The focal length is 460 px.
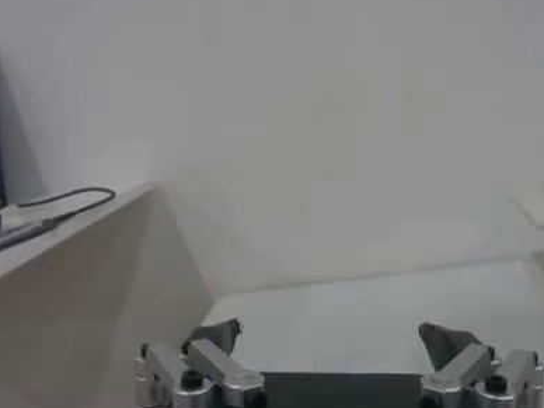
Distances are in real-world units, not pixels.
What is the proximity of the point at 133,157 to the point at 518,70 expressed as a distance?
1.855 ft

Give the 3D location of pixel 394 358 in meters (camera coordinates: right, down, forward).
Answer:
(0.132, 0.165, 0.478)

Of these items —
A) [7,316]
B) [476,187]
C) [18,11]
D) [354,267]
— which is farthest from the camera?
[7,316]

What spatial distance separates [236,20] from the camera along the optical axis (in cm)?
65.9

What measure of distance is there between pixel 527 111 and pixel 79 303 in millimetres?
767

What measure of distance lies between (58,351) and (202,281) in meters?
0.32

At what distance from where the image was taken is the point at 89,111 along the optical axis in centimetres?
73.9

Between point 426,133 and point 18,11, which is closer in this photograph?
point 426,133

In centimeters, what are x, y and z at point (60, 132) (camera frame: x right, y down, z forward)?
(-32.8, -11.1, 75.8)

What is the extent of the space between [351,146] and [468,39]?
207mm

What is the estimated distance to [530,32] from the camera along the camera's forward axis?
1.886ft

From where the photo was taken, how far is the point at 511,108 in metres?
0.60

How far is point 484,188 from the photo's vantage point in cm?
62.4

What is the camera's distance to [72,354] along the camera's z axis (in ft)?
2.78

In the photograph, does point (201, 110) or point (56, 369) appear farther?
point (56, 369)

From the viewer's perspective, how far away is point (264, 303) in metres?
0.66

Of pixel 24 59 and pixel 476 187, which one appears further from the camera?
pixel 24 59

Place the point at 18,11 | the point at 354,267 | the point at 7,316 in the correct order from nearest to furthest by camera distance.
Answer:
the point at 354,267
the point at 18,11
the point at 7,316

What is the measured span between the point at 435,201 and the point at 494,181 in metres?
0.08

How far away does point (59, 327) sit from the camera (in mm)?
839

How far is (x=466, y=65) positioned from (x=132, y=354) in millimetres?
705

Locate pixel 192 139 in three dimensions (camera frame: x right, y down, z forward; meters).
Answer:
(-0.116, -0.095, 0.708)

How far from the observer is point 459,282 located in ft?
1.96
